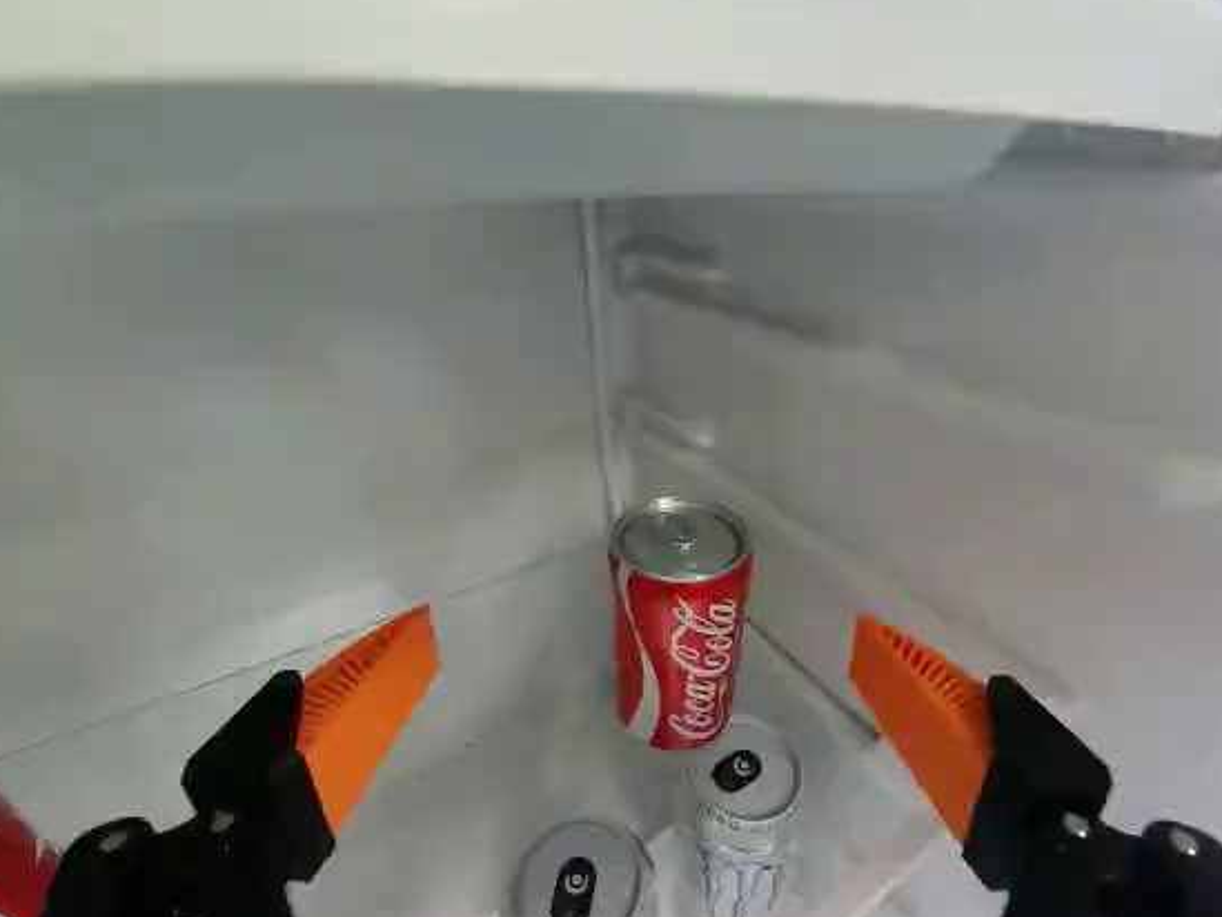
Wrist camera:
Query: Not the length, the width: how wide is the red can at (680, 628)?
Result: Around 5.1 cm, I'd say.
